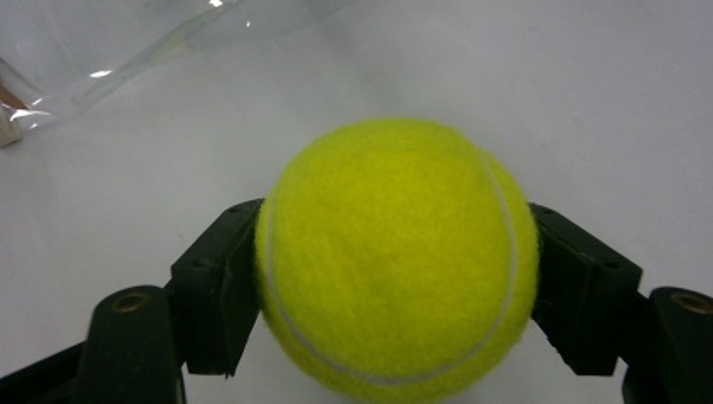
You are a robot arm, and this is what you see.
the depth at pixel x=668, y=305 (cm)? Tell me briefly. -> I'd say 6.3 cm.
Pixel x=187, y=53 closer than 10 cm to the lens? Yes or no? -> no
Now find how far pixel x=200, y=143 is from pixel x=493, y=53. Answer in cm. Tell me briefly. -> Around 14.2 cm, point to point.
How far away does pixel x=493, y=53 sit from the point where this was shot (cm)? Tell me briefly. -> Looks like 17.5 cm.
